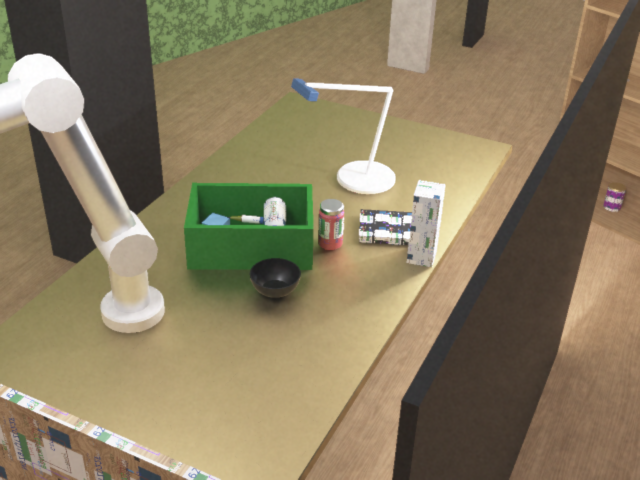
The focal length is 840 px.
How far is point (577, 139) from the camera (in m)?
1.567
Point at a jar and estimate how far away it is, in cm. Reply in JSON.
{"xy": [330, 224], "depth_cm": 203.9}
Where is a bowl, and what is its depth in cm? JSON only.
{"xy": [275, 277], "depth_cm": 198.0}
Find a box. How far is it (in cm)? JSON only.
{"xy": [425, 223], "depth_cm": 197.7}
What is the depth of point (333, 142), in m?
2.546
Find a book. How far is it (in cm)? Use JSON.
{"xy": [385, 227], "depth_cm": 214.3}
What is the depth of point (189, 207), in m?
2.013
